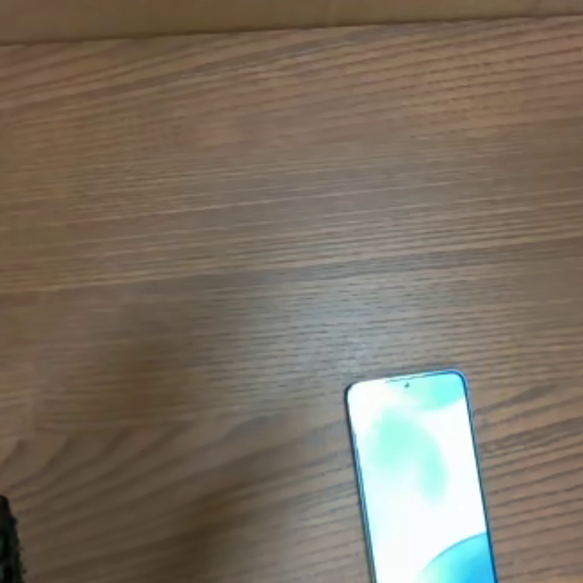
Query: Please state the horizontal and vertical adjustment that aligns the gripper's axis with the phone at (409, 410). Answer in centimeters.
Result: Shift 6.9 cm right and 13.4 cm down.
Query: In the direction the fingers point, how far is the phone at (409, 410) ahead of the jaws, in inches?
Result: Roughly 8.9 in ahead of the tips.
